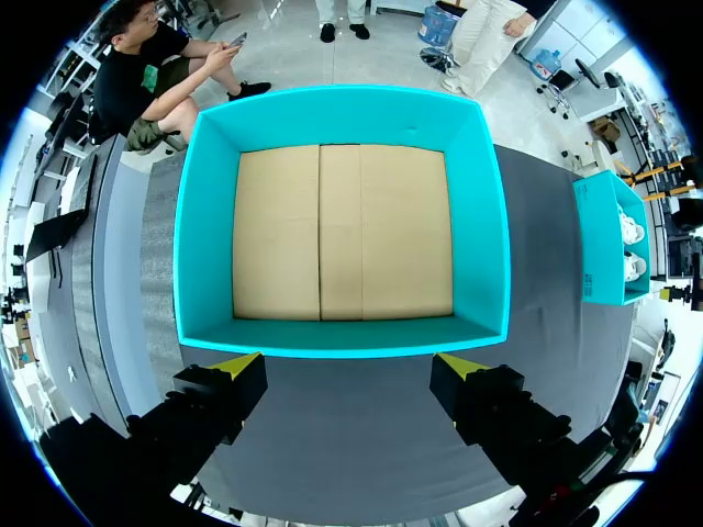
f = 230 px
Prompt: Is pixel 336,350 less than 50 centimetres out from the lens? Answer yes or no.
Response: Yes.

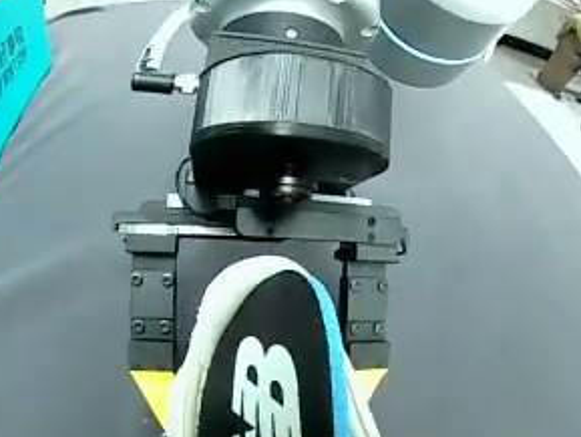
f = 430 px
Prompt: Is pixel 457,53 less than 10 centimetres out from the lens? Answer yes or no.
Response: No.

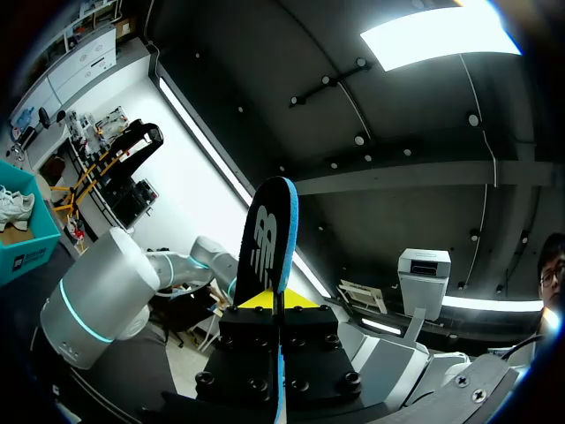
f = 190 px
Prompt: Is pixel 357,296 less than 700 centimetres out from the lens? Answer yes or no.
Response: Yes.

